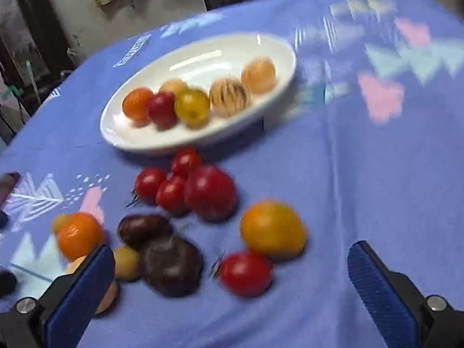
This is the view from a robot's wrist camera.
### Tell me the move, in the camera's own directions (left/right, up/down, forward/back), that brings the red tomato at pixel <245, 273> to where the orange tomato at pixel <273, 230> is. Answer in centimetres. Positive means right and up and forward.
(+1.6, +2.4, +0.7)

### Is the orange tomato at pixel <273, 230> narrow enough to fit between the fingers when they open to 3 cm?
no

